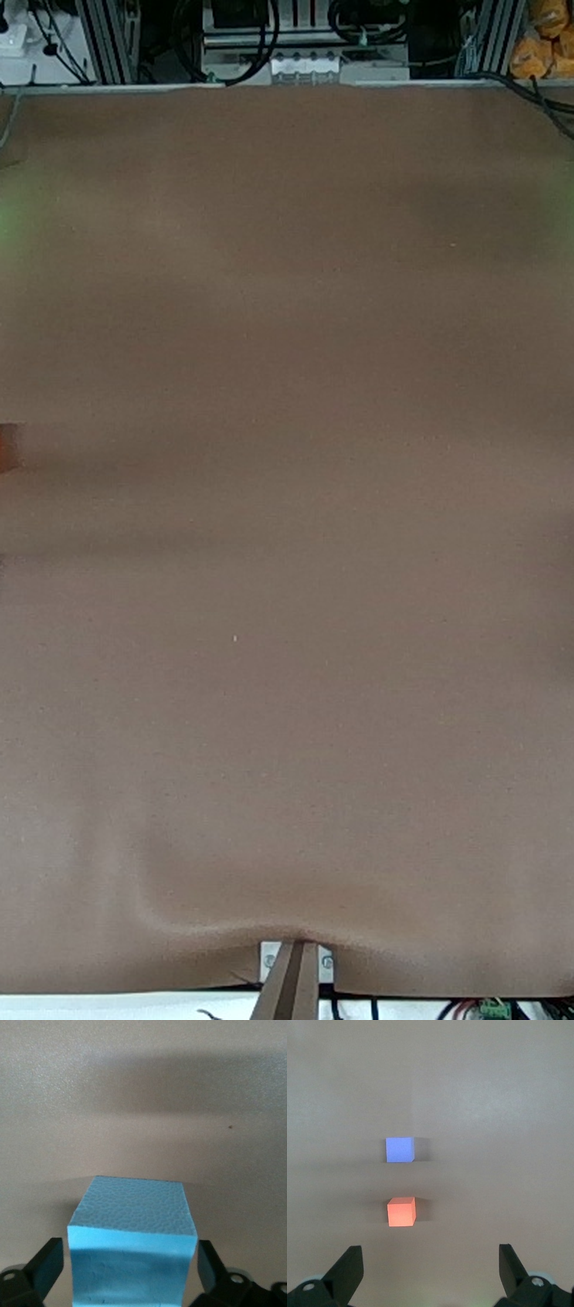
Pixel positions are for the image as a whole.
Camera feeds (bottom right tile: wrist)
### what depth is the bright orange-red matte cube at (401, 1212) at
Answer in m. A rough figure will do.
Roughly 0.60 metres from the viewpoint.

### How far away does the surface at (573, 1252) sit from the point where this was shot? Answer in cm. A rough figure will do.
64 centimetres from the camera.

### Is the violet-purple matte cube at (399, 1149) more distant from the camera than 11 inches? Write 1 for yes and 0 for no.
1

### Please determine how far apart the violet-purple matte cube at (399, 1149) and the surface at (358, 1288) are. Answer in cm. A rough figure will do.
The distance is about 46 centimetres.

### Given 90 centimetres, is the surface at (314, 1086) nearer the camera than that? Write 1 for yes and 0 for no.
1

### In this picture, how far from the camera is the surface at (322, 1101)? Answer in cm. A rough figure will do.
Estimated at 63 centimetres.

